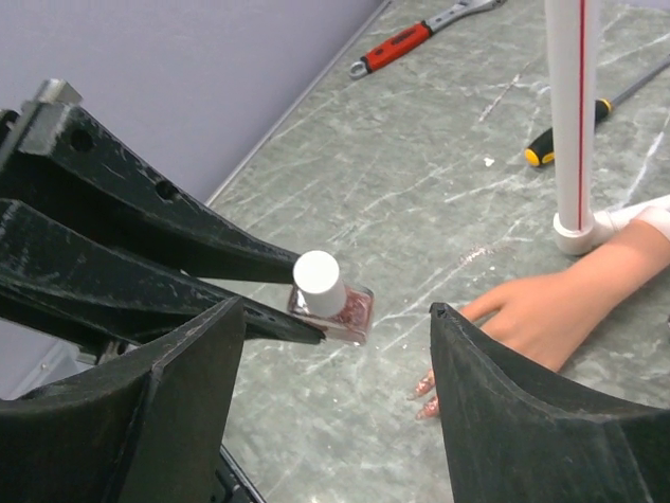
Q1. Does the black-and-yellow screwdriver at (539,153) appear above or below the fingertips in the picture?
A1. Above.

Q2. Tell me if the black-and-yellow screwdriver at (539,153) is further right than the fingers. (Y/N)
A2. Y.

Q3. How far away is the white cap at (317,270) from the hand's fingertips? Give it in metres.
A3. 0.016 metres.

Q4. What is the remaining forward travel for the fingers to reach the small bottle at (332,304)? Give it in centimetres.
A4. 1.2 centimetres.

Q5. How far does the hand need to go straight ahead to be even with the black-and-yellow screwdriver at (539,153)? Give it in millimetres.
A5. 310 millimetres.

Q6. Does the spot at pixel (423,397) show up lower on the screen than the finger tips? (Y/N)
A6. Y.

